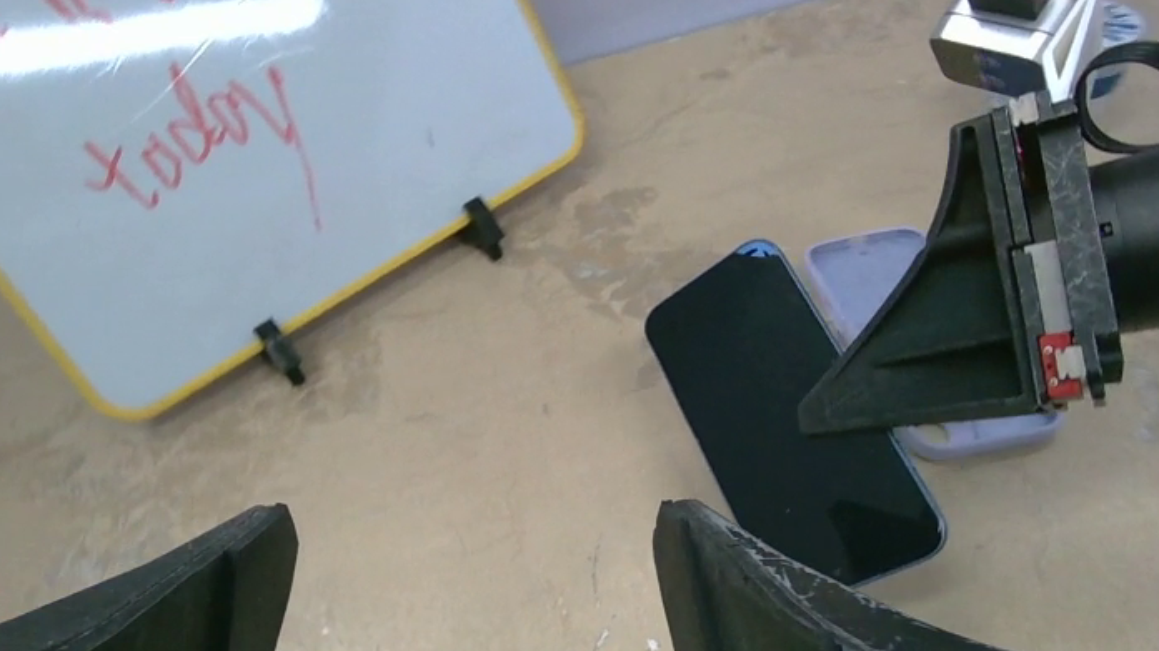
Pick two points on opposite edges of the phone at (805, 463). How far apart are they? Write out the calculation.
Actual size: about 14.5 cm
Opposite edges: (693, 280), (875, 576)
Size in the image = sqrt((875 - 693)^2 + (576 - 280)^2) = 347 px
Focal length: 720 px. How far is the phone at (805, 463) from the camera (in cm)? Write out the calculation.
Depth = focal length * actual size / size in the image = 720 * 14.5 / 347 = 30.1 cm
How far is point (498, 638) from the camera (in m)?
0.32
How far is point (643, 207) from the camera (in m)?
0.48
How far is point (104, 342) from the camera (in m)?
0.38
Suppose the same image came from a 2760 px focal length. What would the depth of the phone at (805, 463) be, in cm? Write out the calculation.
Depth = focal length * actual size / size in the image = 2760 * 14.5 / 347 = 115.3 cm
